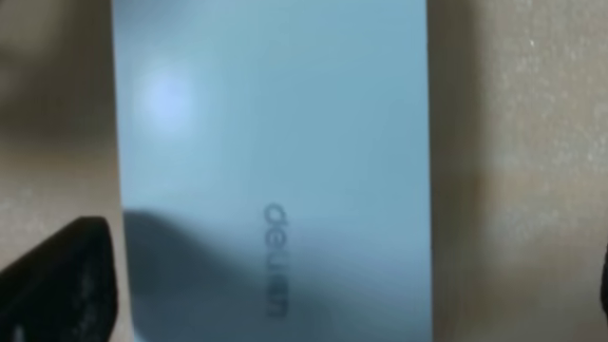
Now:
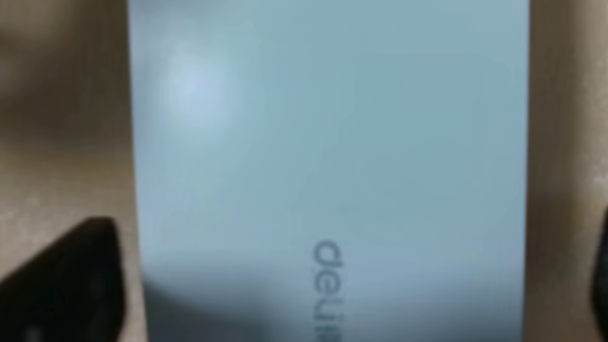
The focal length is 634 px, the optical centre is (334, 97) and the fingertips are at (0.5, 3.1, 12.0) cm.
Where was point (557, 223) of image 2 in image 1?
[467, 195]
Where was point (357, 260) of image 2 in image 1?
[298, 221]
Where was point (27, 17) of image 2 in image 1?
[24, 35]
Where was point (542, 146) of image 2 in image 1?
[452, 133]
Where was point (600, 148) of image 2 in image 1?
[498, 134]
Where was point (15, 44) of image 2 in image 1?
[13, 57]
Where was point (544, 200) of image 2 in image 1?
[457, 176]
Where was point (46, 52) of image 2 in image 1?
[40, 63]
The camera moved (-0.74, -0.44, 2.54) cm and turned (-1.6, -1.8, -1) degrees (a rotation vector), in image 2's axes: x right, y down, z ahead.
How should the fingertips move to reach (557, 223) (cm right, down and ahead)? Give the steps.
Match in image 1: (467, 195)
Lens distortion: small
Without the rotation = (467, 195) rotated by (1.6, 1.8, 1) degrees = (486, 180)
Disparity in x = 486 − 557 = -71 px
Pixels from centre = 486 − 334 = 152 px
Depth = (focal length × move right − pixels from centre × move ahead) / disparity = (634 × (-0.74) − 152 × 2.54) / (-71) = (-469.16 − 386.08) / (-71) = -855.24 / (-71) = 12.0 cm
Right of the camera = (x − centre x) × depth / focal length = (557 − 334) × 12.0 / 634 = 4.2 cm
Down from the camera = (y − centre y) × depth / focal length = (223 − 97) × 12.0 / 634 = 2.4 cm
From the fingertips = (right, down, depth) − fingertips = (4.2, 2.4, 12.0) − (0.5, 3.1, 12.0) = (3.7, -0.7, 0.0) cm
Between the fingers? maybe
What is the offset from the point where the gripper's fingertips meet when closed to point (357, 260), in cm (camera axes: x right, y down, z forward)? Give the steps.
Match in image 1: (298, 221)
Lens distortion: small
Without the rotation = (298, 221) rotated by (1.6, 1.8, 1) degrees = (316, 202)
Disparity in y = 202 − 260 = -58 px
Pixels from centre = 202 − 97 = 105 px
Depth = (focal length × move down − pixels from centre × move ahead) / disparity = (634 × (-0.44) − 105 × 2.54) / (-58) = (-278.96 − 266.7) / (-58) = -545.66 / (-58) = 9.4 cm
Right of the camera = (x − centre x) × depth / focal length = (357 − 334) × 9.4 / 634 = 0.3 cm
Down from the camera = (y − centre y) × depth / focal length = (260 − 97) × 9.4 / 634 = 2.4 cm
From the fingertips = (right, down, depth) − fingertips = (0.3, 2.4, 9.4) − (0.5, 3.1, 12.0) = (-0.2, -0.7, -2.6) cm
Between the fingers? maybe
